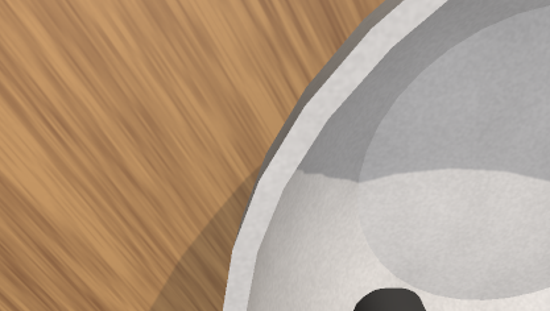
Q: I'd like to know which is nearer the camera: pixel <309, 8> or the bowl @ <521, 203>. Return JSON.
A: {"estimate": "pixel <309, 8>"}
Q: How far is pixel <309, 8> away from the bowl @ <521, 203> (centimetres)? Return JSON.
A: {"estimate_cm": 5.3}
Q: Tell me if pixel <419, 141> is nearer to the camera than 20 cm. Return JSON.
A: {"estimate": true}
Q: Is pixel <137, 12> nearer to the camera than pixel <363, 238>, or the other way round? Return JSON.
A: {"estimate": "pixel <137, 12>"}
